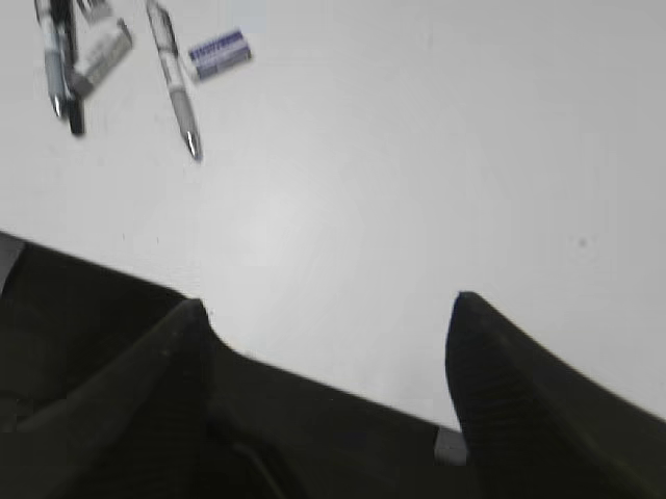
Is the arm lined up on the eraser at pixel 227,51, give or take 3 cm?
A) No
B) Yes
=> A) No
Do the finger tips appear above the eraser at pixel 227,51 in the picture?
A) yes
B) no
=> B) no
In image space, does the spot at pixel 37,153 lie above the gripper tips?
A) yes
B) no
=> A) yes
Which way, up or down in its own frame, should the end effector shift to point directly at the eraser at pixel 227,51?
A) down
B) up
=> B) up
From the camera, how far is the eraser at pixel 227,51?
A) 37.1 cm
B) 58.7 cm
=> A) 37.1 cm
